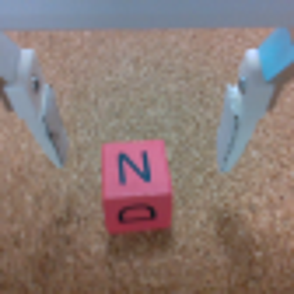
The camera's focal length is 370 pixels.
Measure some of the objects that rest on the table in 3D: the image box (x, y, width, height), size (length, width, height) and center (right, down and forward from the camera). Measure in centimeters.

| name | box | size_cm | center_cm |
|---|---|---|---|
| red letter cube | [102, 140, 70, 94] | [3.8, 3.5, 3.5] | [-0.6, 2.3, 20.1] |

